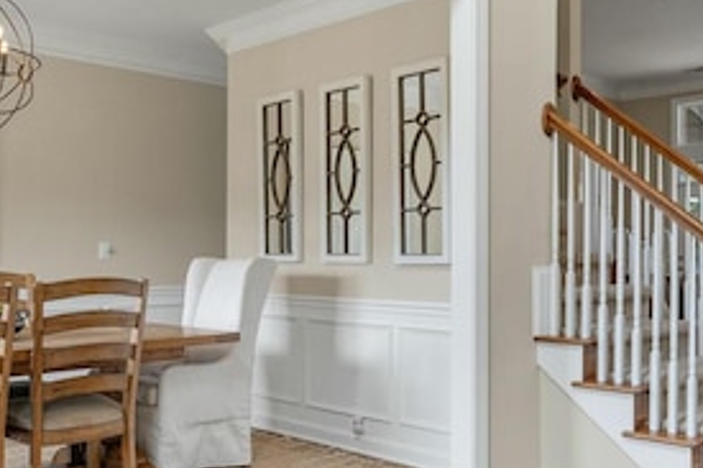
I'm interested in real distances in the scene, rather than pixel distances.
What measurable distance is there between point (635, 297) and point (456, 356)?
0.75 meters

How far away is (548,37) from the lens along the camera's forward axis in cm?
353

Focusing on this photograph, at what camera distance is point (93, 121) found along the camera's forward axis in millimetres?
6513

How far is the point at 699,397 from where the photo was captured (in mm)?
3449

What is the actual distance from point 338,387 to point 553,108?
2.08 metres

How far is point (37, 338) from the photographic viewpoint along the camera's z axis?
322 centimetres

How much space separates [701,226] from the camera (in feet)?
9.80

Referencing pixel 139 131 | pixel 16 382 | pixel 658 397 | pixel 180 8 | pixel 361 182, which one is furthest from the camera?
pixel 139 131

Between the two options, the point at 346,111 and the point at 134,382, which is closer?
the point at 134,382

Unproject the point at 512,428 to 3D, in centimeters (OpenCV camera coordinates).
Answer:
(67, 81, 332)

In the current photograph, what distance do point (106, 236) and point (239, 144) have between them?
1603 millimetres

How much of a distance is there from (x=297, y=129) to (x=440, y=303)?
5.15 ft

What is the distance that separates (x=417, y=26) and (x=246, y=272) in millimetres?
1594

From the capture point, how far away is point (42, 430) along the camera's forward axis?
3.30 m

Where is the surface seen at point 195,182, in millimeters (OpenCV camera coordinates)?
(-1273, -416, 7111)

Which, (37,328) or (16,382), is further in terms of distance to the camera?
(16,382)

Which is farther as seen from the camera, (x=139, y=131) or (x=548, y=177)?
(x=139, y=131)

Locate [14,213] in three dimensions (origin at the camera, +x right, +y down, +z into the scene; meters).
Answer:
(-2.34, -0.13, 6.11)

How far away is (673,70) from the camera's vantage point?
29.3 ft

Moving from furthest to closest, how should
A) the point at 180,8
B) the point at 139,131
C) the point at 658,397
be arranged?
the point at 139,131, the point at 180,8, the point at 658,397

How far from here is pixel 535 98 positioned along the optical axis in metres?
3.45

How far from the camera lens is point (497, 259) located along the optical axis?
3262 mm

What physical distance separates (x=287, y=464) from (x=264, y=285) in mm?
920
